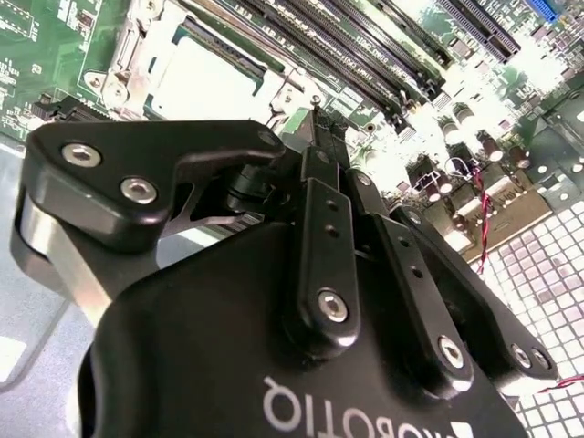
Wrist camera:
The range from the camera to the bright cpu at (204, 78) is 0.166 m.
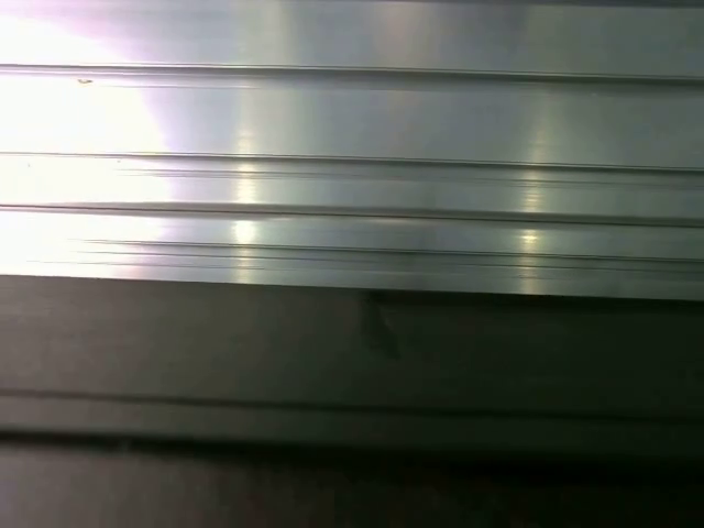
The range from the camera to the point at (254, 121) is 0.201 m.
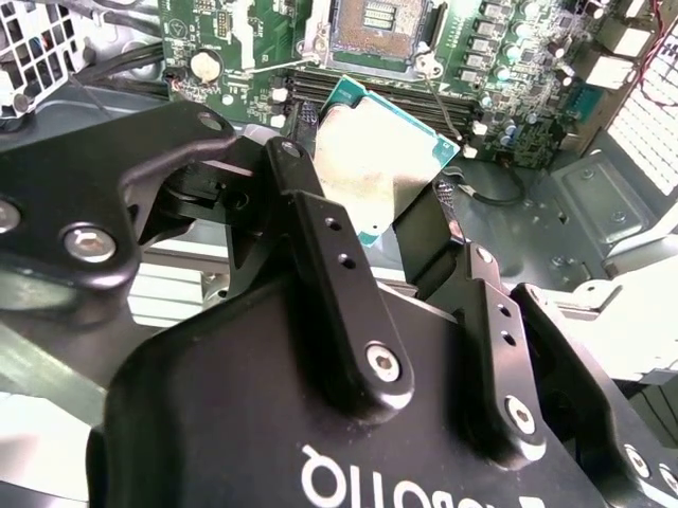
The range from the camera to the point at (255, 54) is 0.291 m.
